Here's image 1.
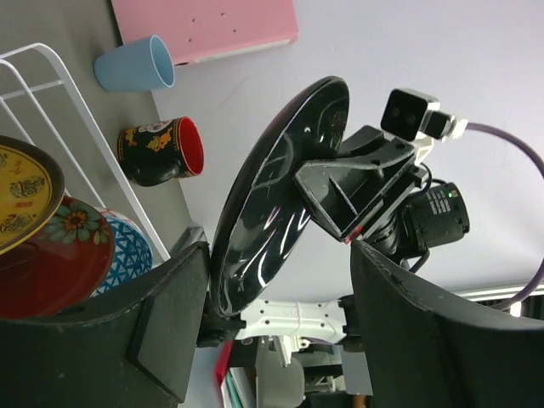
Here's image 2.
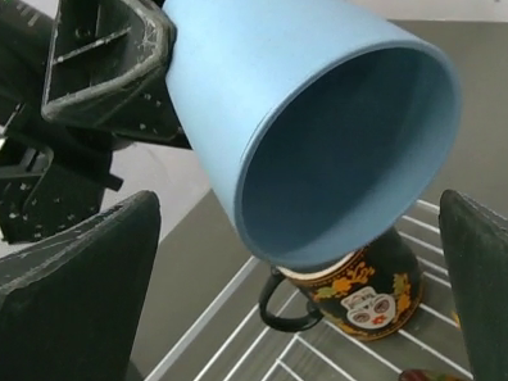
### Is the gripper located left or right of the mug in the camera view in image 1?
Right.

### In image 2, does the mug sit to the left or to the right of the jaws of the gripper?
Right.

